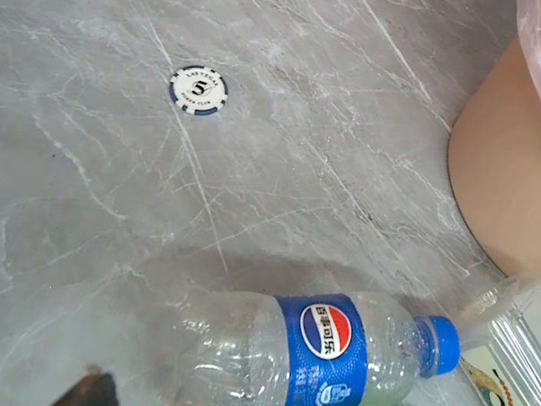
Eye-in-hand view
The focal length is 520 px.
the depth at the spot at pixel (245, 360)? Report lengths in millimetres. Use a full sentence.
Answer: The z-distance from the camera to the spot at pixel (245, 360) is 248 millimetres.
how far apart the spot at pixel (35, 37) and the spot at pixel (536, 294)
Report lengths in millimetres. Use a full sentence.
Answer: As the crow flies, the spot at pixel (35, 37) to the spot at pixel (536, 294) is 373 millimetres.
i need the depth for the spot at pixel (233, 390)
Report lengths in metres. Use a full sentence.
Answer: The spot at pixel (233, 390) has a depth from the camera of 0.247 metres.
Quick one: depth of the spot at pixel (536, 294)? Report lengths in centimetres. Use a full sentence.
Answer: From where the picture was taken, the spot at pixel (536, 294) is about 34.2 centimetres away.
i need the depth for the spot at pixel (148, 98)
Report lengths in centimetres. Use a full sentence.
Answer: The camera sees the spot at pixel (148, 98) at a depth of 36.9 centimetres.
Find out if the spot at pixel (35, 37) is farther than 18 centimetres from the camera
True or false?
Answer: True.
